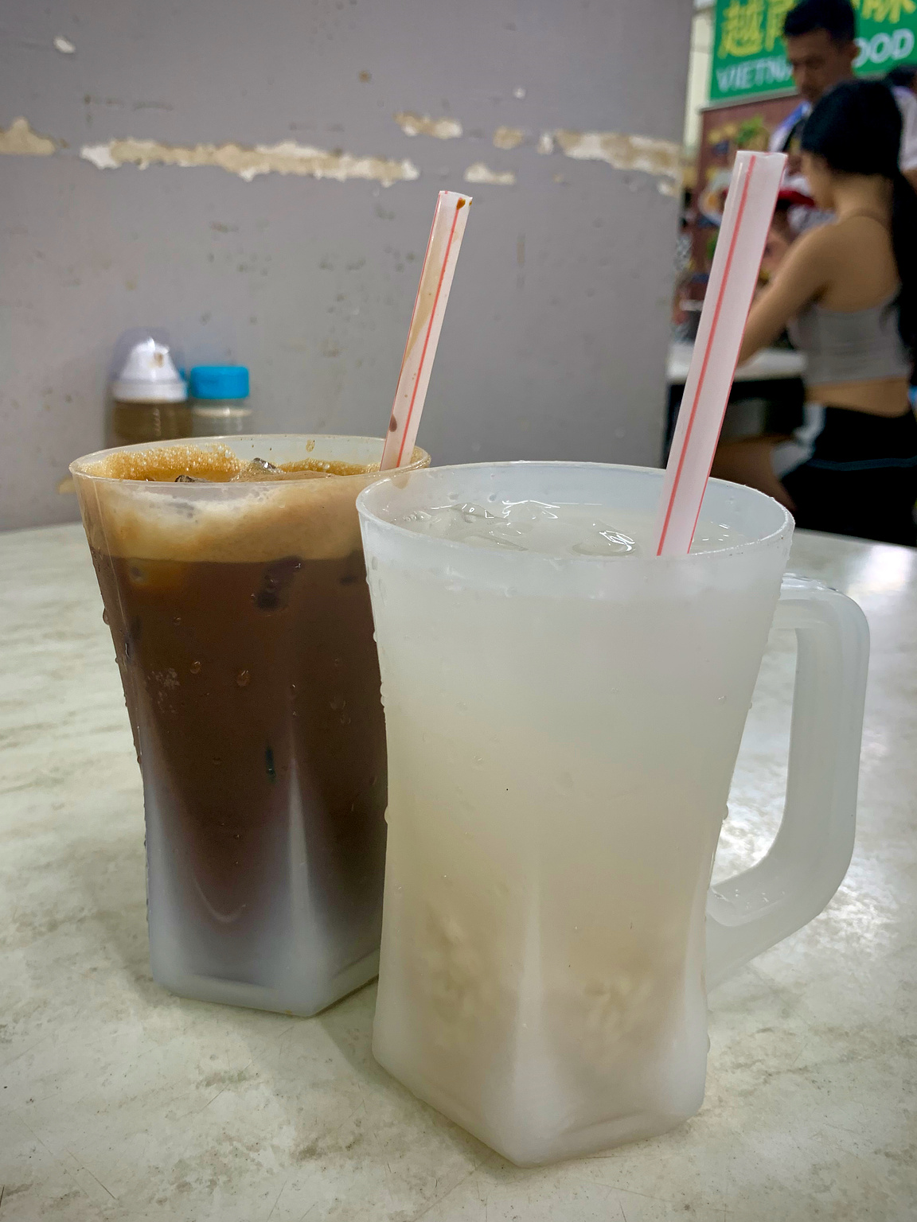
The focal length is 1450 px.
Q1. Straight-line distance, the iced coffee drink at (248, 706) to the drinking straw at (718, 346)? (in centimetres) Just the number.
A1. 14.3

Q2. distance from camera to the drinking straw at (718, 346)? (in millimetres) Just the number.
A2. 291

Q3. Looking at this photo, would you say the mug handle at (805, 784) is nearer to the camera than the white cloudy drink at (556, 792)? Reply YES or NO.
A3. NO

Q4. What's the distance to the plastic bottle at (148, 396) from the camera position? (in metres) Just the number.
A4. 1.008

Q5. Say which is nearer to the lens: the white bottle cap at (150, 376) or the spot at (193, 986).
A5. spot at (193, 986)

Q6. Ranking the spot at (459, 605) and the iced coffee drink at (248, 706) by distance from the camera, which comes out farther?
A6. iced coffee drink at (248, 706)

